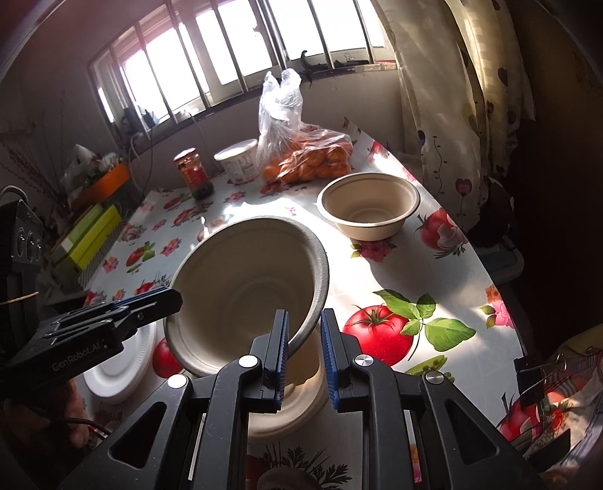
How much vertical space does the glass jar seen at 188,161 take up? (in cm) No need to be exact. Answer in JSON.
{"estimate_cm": 13}

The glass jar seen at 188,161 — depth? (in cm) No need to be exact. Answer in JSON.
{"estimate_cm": 51}

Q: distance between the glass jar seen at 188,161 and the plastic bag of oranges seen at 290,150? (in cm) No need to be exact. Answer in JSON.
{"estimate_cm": 27}

